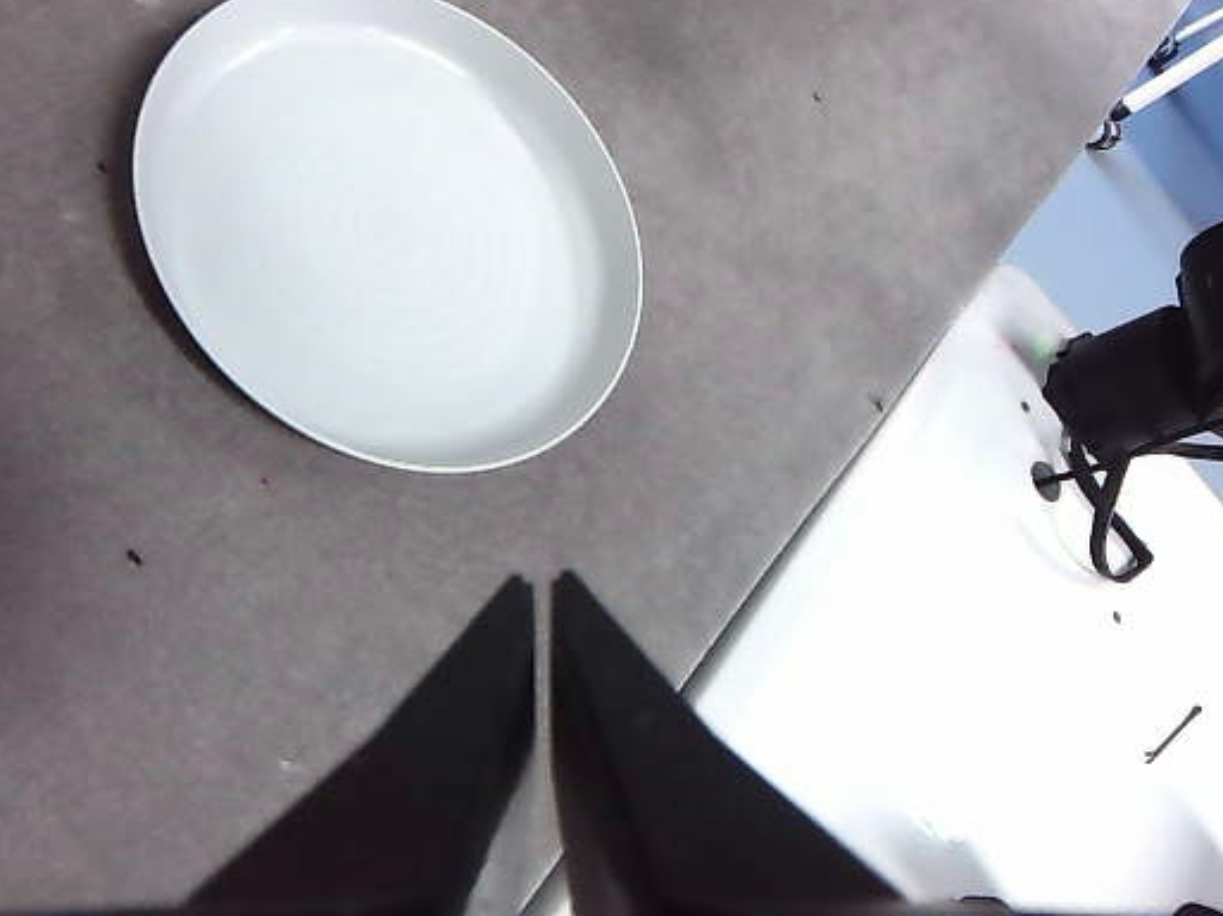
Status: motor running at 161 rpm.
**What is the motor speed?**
161 rpm

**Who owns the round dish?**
I can't tell from the photo who owns it.

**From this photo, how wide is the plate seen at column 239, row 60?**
The span of the plate seen at column 239, row 60 from edge to edge is 18.7cm.

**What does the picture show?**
An empty, pale round dish sits on a grey surface, with dark gripper fingers in front and a white area with black equipment to the right.

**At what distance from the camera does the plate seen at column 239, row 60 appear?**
Measured from the camera, the plate seen at column 239, row 60 is 37.1cm away.

